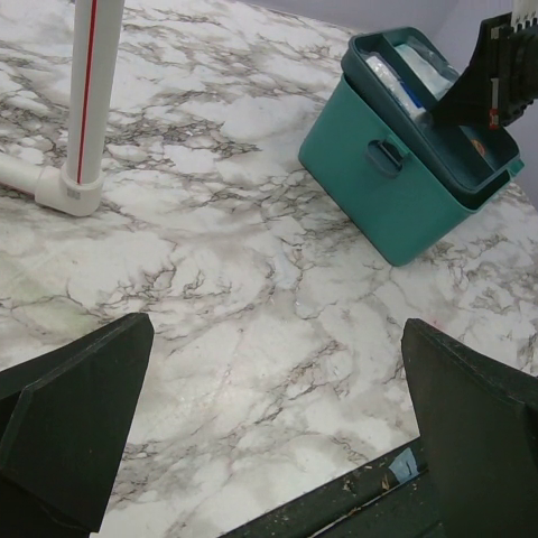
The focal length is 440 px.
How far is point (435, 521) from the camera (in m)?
0.402
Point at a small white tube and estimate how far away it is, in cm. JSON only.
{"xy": [98, 19], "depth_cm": 24.4}
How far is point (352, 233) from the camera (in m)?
0.549
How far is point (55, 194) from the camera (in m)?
0.365
